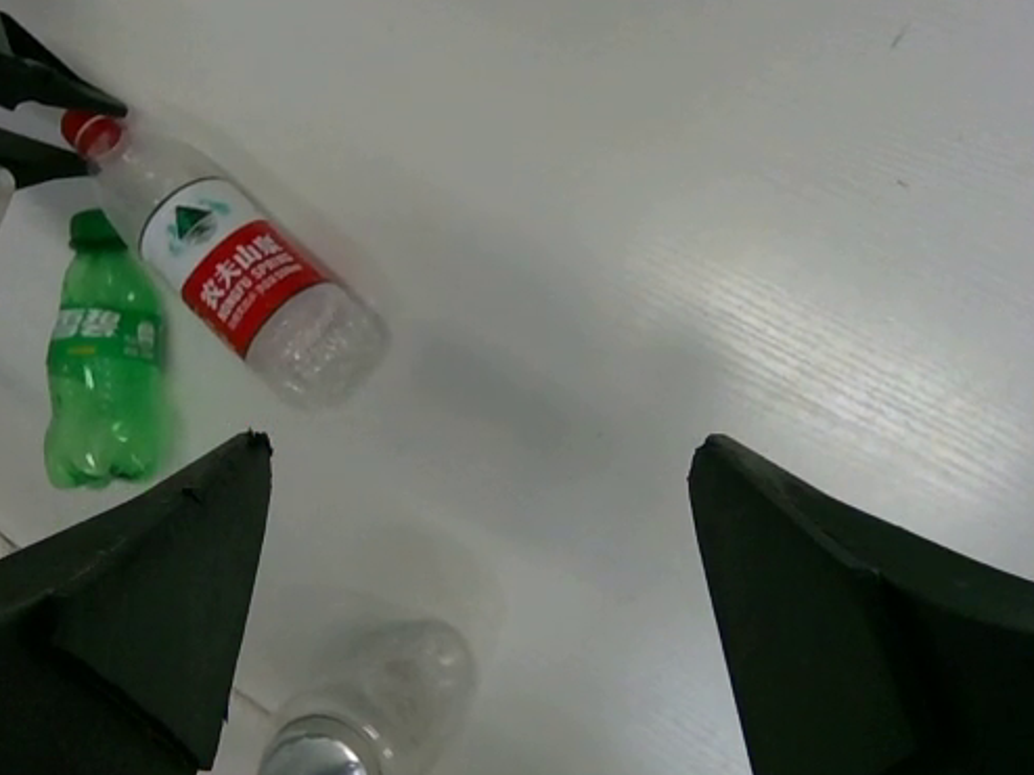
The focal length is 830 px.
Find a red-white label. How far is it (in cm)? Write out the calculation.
Position in the image: (254, 269)
Edge pixels: (206, 321), (290, 243)
Size in pixels = sqrt((290 - 206)^2 + (321 - 243)^2) = 115 px
True size: about 5.8 cm
Depth = focal length * true size / size in pixels = 830 * 5.8 / 115 = 41.9 cm
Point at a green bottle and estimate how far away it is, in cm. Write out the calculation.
Position in the image: (105, 357)
Edge pixels: (106, 220), (106, 482)
Size in pixels = 482 - 220 = 262 px
True size: about 15.1 cm
Depth = focal length * true size / size in pixels = 830 * 15.1 / 262 = 47.8 cm
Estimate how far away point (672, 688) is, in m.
0.425
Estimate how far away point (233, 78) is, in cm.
48.1
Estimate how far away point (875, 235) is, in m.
0.403
